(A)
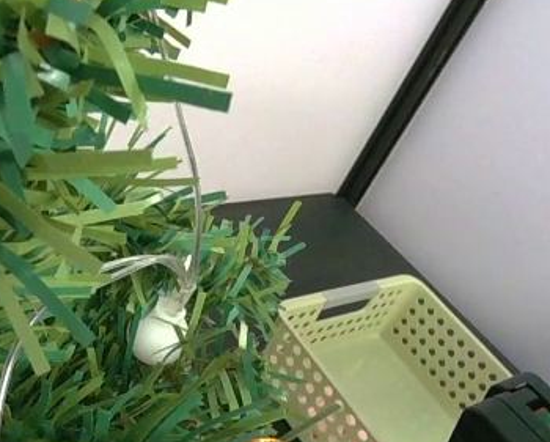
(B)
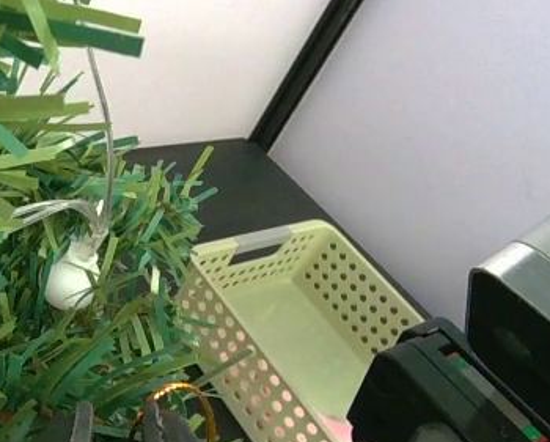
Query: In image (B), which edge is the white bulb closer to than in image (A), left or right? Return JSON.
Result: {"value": "left"}
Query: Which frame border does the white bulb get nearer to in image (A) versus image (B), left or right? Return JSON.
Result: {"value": "right"}
